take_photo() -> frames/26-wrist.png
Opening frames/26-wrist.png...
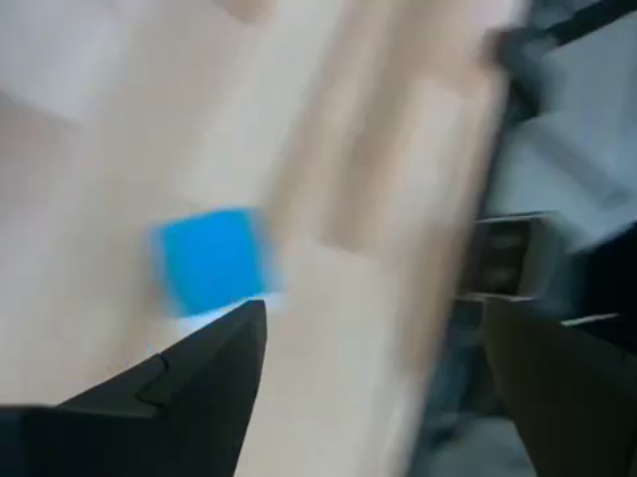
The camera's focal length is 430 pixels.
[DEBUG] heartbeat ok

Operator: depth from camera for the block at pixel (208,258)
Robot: The block at pixel (208,258) sits about 5.8 in away.
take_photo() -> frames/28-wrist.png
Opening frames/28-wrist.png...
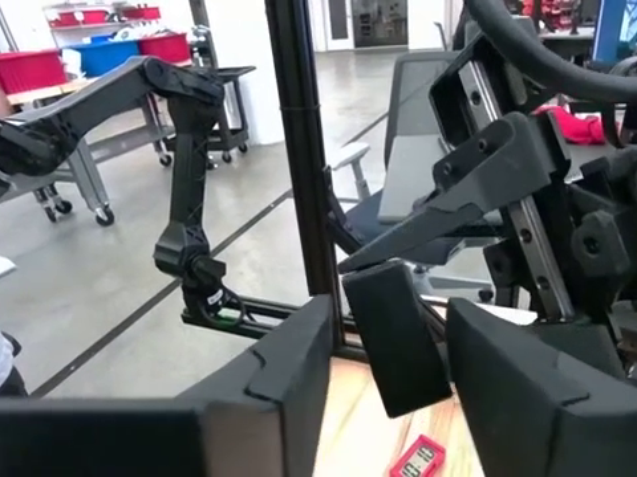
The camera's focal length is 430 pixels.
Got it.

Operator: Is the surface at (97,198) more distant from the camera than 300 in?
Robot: no
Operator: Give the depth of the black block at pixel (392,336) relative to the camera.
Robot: It's about 5.3 in away.
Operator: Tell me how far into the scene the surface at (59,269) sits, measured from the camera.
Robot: Approximately 119.2 in.
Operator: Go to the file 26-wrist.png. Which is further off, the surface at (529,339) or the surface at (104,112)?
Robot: It's the surface at (104,112).
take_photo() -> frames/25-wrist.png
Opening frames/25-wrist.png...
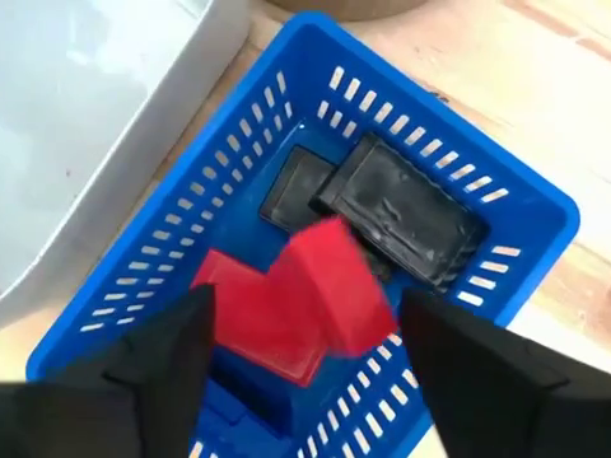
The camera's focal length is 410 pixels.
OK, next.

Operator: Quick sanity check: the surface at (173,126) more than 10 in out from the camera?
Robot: no
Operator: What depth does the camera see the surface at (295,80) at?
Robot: The depth is 6.0 in.
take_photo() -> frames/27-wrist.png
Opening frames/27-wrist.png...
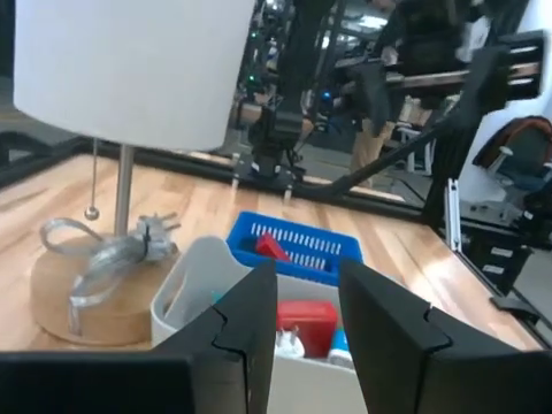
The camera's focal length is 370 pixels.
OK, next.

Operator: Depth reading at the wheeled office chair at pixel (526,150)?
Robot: About 150.5 in from the camera.
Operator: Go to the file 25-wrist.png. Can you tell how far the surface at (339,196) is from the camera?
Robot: About 6.2 in from the camera.
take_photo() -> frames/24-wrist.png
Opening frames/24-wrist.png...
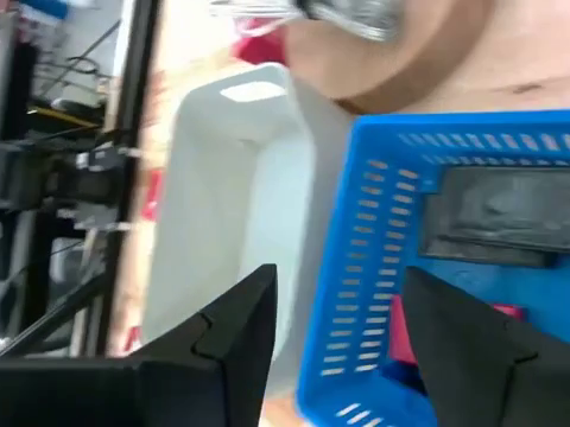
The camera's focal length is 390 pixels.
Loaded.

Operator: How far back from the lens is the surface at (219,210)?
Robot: It's about 12.8 in away.
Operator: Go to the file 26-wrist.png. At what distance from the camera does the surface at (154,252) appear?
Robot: 6.8 in from the camera.
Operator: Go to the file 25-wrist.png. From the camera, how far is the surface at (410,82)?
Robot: 5.3 in, roughly.
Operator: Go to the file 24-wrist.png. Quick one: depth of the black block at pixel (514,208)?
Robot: Roughly 6.1 in from the viewpoint.
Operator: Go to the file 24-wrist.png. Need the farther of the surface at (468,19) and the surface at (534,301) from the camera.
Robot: The surface at (468,19) is further.
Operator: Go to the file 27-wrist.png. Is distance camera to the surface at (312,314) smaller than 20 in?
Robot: yes
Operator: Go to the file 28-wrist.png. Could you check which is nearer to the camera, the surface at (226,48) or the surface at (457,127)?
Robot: The surface at (457,127) is nearer.
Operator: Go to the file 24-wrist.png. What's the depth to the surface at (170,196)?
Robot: 11.9 in or so.
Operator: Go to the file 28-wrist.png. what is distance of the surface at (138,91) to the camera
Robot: It's about 23.0 in away.
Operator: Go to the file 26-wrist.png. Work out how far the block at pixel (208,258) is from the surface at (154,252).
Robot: Just about 1.5 in.
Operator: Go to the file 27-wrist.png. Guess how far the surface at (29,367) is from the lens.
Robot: About 1.3 in.
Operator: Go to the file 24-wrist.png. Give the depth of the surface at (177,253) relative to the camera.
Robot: I'd say 12.1 in.
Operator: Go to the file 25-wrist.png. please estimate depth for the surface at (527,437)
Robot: It's roughly 2.5 in from the lens.
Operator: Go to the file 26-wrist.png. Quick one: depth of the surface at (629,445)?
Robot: About 2.3 in from the camera.
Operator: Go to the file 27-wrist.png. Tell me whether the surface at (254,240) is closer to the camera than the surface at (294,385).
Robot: no
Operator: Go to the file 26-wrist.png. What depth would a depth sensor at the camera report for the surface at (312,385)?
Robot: Close to 7.8 in.
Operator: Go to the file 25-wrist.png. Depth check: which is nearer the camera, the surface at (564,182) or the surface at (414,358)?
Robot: The surface at (414,358), by the look of it.
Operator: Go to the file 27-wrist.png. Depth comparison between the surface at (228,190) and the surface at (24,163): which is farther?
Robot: The surface at (228,190), I'd say.
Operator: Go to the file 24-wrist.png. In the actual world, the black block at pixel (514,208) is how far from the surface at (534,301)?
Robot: approx 1.8 in
